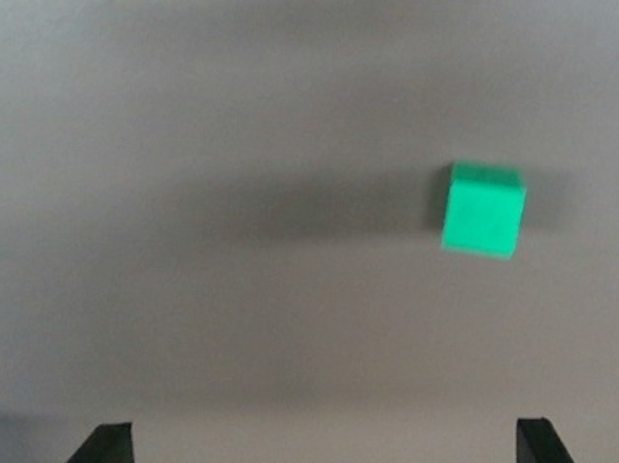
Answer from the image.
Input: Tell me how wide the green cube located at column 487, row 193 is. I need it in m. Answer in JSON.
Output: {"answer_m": 0.036}
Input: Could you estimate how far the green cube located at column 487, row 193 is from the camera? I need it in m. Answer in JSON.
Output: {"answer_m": 0.327}
